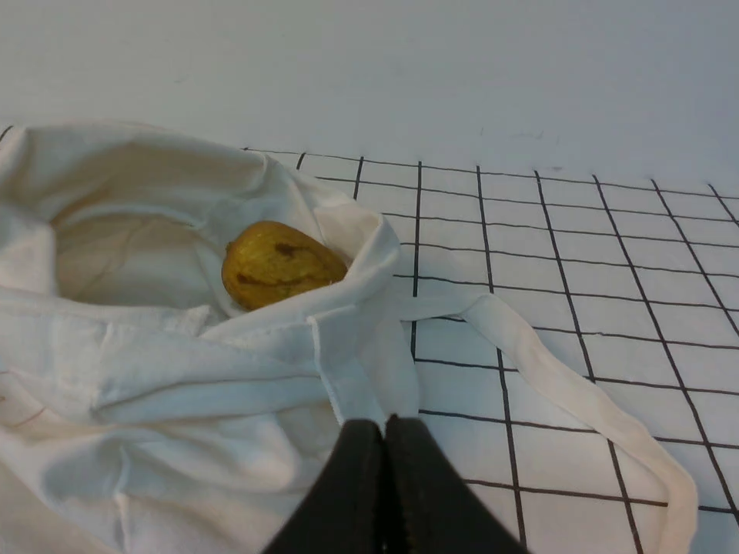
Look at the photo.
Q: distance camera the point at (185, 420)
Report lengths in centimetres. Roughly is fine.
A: Approximately 28 cm.
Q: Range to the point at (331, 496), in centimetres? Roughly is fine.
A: About 8 cm.
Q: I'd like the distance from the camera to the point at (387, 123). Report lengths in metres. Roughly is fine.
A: The depth is 0.58 m.
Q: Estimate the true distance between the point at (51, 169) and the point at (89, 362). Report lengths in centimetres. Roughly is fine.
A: Close to 12 cm.
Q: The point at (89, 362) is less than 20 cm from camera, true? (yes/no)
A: No.
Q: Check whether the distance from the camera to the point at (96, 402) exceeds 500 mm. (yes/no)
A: No.
